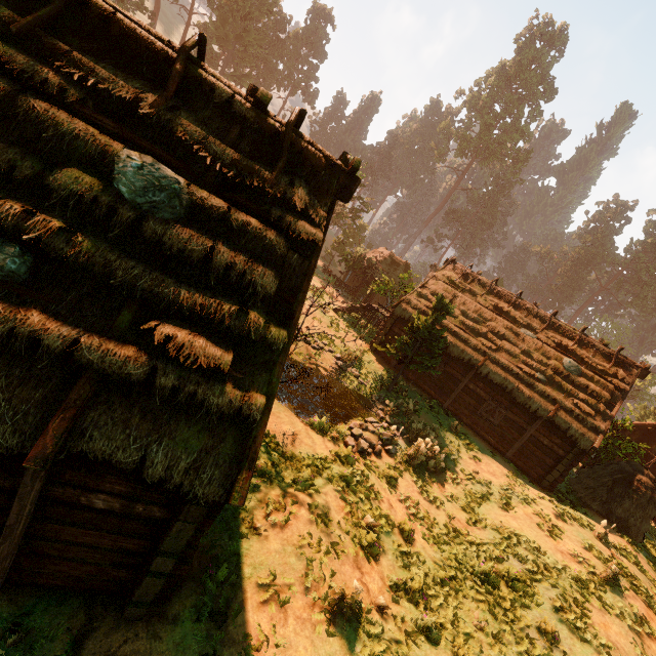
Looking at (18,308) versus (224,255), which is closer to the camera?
(18,308)

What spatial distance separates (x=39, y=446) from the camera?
3279mm

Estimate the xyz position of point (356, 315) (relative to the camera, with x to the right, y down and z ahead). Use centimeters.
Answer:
(250, -114, 2911)

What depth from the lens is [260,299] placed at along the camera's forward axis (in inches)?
204

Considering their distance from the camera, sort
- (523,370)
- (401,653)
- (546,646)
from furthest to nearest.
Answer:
(523,370)
(546,646)
(401,653)

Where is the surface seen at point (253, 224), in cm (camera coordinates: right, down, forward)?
(-119, -165, 527)

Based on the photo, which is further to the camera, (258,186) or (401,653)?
(401,653)

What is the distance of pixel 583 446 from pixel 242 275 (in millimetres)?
18555

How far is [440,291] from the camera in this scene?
71.1 ft

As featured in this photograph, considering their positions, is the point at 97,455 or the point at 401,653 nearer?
the point at 97,455

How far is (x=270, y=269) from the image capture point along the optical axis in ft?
17.2

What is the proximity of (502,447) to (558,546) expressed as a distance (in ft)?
23.3

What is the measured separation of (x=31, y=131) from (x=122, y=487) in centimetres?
478

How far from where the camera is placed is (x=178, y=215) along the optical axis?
15.5 ft

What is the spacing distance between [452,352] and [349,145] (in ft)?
239

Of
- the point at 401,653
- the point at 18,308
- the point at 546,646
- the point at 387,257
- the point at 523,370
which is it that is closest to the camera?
the point at 18,308

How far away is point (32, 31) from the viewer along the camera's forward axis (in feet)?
14.7

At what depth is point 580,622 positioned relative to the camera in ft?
27.1

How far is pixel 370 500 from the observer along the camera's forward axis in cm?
1021

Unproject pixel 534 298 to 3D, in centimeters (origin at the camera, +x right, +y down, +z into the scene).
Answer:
(4412, -624, 7006)

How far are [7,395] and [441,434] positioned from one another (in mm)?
17338

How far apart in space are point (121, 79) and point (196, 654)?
29.5 ft

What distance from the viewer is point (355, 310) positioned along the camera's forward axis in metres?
26.4
